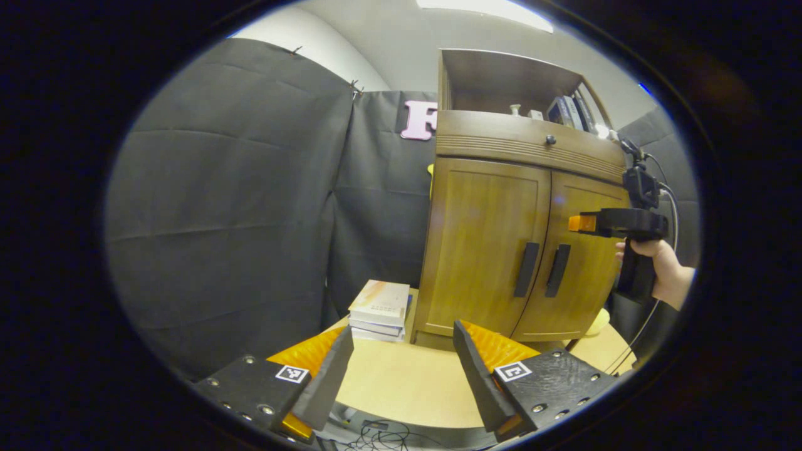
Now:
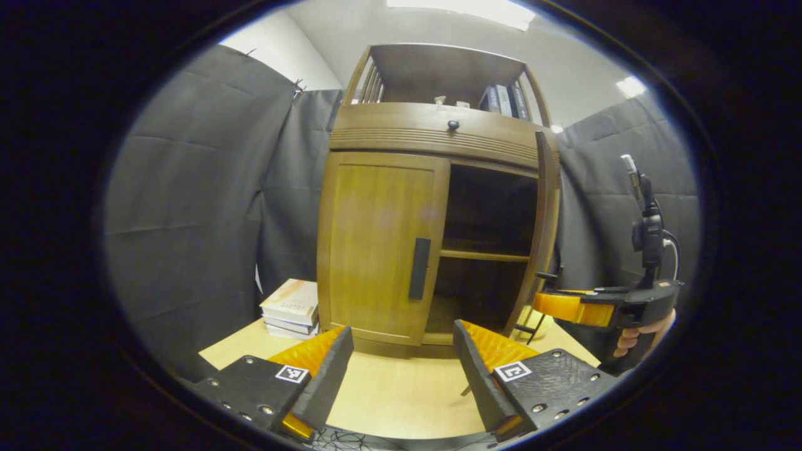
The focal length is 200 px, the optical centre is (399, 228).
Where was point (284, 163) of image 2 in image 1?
[351, 160]
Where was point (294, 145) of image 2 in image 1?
[361, 143]
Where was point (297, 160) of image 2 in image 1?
[365, 158]
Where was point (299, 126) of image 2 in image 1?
[363, 125]
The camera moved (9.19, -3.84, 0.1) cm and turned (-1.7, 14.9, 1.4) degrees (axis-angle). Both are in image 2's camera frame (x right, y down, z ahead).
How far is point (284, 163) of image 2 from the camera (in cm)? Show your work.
Same point in image 1: (351, 160)
Lens distortion: too large to triangulate
Depth ~ 85.5 cm
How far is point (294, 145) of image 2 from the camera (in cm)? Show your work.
Same point in image 1: (361, 143)
Lens distortion: too large to triangulate
Depth ~ 85.5 cm
